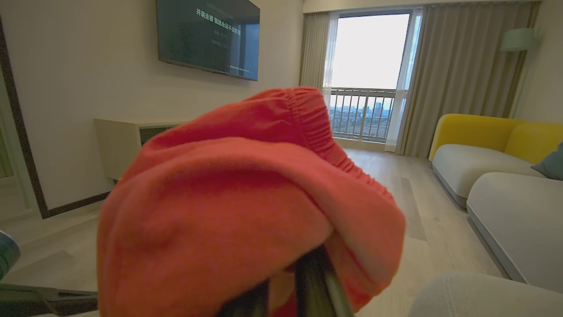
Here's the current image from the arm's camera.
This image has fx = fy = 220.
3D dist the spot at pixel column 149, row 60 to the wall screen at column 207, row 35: 0.52 m.
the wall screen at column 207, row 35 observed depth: 1.72 m.
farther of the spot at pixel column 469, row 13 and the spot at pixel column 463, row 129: The spot at pixel column 469, row 13.
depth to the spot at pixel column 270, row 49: 2.71 m.
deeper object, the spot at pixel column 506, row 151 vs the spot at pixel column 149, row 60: The spot at pixel column 506, row 151.
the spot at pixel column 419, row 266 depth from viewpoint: 0.95 m.
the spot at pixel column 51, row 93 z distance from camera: 1.03 m.
